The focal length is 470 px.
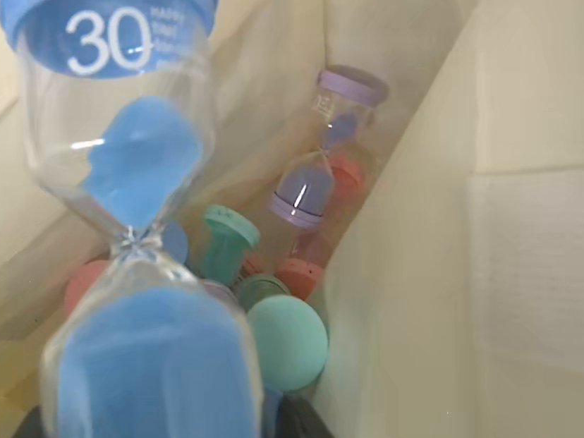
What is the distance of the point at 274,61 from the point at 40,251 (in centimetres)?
16.2

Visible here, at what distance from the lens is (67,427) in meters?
0.069

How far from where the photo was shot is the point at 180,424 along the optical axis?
0.071 meters

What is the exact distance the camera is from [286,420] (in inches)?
3.75

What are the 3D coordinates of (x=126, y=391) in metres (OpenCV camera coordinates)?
(-0.025, 0.024, 0.069)

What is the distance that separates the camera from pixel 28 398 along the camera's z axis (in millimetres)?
307

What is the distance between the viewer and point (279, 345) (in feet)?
0.812

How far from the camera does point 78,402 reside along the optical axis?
68 mm

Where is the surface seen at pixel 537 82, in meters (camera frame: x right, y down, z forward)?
(0.053, -0.030, 0.122)

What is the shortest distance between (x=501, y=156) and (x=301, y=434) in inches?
3.01

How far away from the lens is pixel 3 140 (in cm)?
12.9

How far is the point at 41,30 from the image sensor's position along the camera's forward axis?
71 mm

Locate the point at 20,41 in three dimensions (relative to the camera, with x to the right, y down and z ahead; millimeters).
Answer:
(-49, -30, 74)

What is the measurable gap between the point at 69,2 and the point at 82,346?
0.052 meters

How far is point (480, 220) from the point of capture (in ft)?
0.417

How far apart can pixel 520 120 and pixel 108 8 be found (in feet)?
0.316
